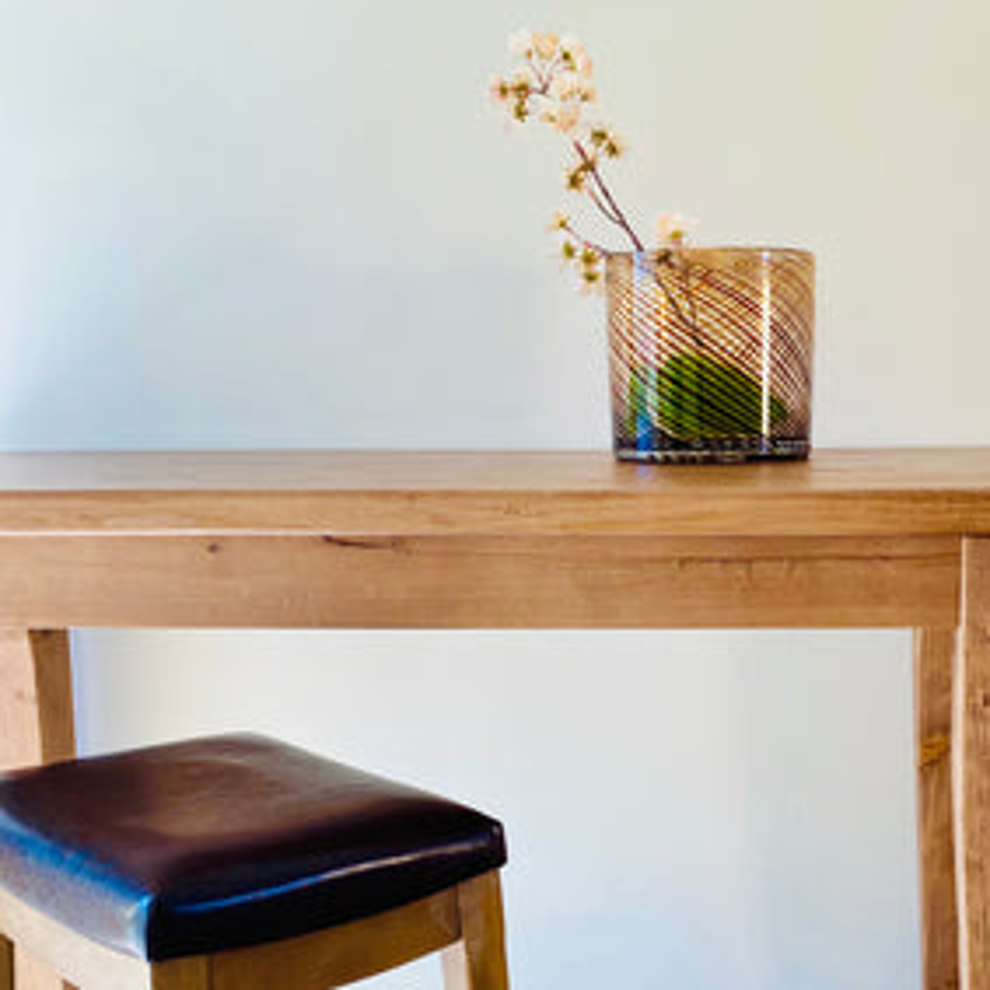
For this image, determine the depth of the amber glass vase at (711, 351).
(1) 2.32 m
(2) 4.91 m
Answer: 1
Along the viewing direction, how far away is point (460, 134)?
(1) 5.45 m
(2) 2.69 m
Answer: 2
Who is nearer to the camera, point (617, 575) or point (536, 404)?
(1) point (617, 575)
(2) point (536, 404)
Answer: 1
Please tell me the depth of point (676, 190) as seen from the camera.
(1) 2.69 m
(2) 5.80 m
(3) 12.53 m
Answer: 1
How far are the amber glass vase at (711, 351) and point (460, 134) from each other?
(1) 0.54 m
(2) 0.26 m
Answer: 1
Based on this photo, what's the distance between point (536, 404) and point (617, 575)?
(1) 0.39 m
(2) 1.16 m
(3) 0.22 m
(4) 0.67 m
Answer: 4
